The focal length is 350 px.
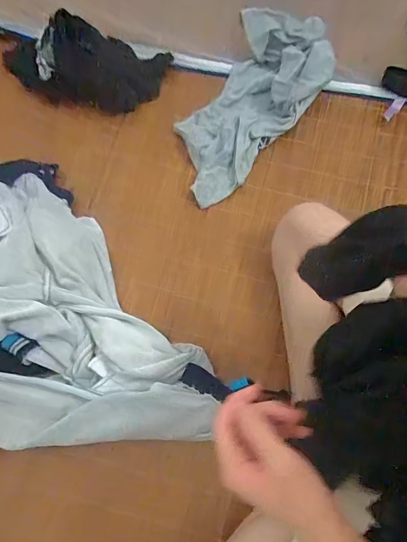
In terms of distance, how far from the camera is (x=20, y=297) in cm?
61.3

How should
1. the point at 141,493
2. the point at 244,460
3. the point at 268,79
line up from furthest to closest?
the point at 268,79 → the point at 141,493 → the point at 244,460

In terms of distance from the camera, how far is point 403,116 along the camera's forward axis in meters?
0.72

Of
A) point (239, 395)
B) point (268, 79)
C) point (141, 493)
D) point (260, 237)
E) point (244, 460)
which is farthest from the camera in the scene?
point (268, 79)

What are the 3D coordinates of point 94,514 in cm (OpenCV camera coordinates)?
(-16.4, 38.7, 51.3)

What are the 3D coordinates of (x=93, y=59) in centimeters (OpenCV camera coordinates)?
(-19.2, -39.5, 84.9)

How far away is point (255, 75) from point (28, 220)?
530mm

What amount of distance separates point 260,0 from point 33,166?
86.9 cm

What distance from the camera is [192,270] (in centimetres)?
68.7

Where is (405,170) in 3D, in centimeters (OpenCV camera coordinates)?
(41.4, -19.1, 68.5)

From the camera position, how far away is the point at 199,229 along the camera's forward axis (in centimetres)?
72.4

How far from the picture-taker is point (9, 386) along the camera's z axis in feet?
1.82

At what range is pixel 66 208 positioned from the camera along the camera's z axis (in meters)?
0.72

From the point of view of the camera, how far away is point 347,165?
2.366 ft

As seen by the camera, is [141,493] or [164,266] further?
[164,266]

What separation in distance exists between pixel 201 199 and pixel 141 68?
321mm

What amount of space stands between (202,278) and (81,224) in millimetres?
238

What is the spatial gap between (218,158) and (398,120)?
376 millimetres

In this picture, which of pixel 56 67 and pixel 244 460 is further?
pixel 56 67

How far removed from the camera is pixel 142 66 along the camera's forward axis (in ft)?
2.81

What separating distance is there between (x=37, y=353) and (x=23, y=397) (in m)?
0.08

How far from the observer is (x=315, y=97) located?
75.6 cm

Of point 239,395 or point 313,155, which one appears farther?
point 313,155
